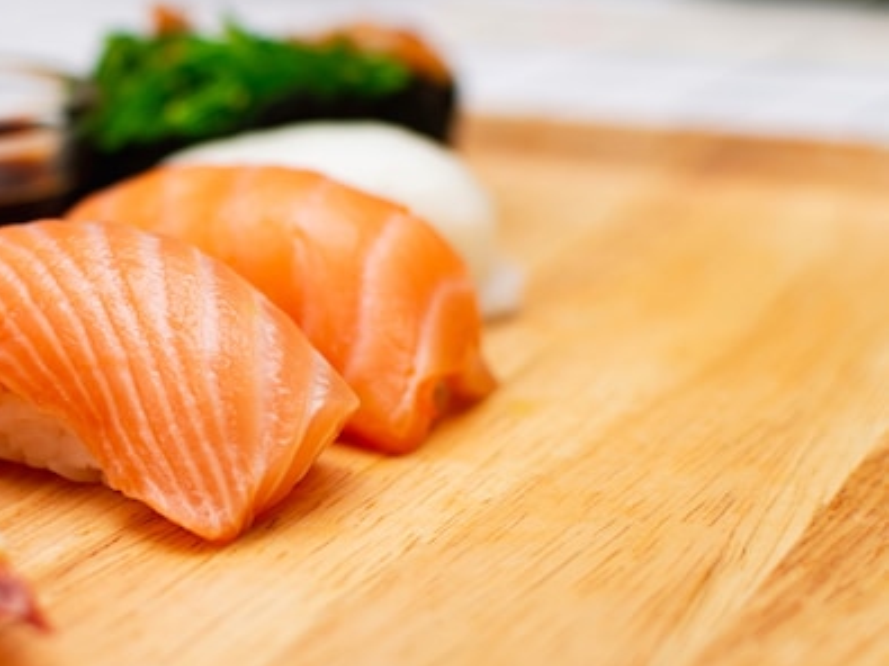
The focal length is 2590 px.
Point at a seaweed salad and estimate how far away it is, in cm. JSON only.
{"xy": [248, 91], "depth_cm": 45.4}
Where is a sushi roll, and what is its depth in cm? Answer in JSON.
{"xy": [138, 370], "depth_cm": 34.6}
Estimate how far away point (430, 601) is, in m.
0.32
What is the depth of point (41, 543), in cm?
34.1
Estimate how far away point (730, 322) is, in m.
0.42
